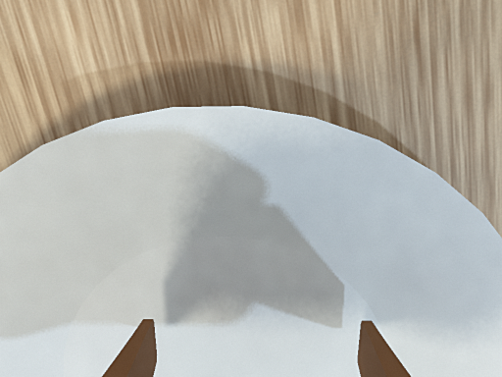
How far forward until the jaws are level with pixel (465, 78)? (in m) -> 0.018 m
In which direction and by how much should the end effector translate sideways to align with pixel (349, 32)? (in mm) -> right 26 mm
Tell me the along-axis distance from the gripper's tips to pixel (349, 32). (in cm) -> 1.8 cm
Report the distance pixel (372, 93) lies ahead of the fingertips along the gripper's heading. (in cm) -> 1.7 cm
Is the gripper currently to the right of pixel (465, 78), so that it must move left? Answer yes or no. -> no
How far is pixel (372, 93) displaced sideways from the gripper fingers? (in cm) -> right 3.3 cm
